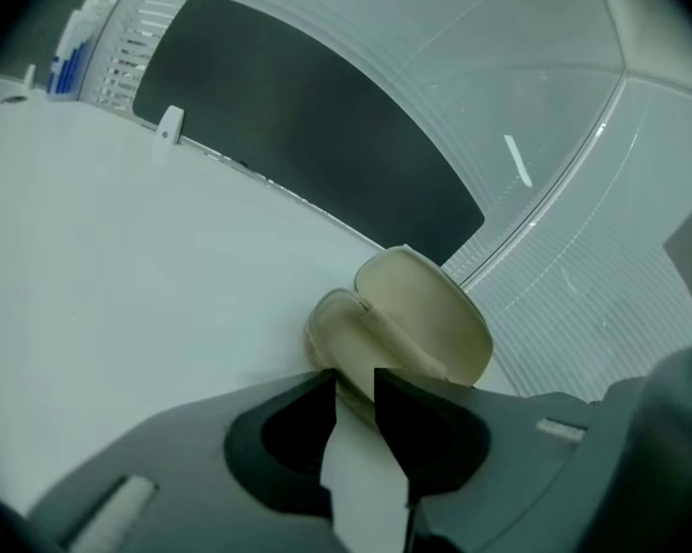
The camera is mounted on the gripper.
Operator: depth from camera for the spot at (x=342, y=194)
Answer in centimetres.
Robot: about 33 cm
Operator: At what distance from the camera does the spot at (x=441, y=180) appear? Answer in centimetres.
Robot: about 33 cm
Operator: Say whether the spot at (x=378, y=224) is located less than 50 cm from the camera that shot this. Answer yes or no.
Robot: yes
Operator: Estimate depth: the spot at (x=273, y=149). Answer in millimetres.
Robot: about 260 mm
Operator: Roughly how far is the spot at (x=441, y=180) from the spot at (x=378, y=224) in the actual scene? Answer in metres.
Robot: about 0.16 m
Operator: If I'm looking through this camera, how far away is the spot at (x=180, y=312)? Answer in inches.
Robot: about 3 in
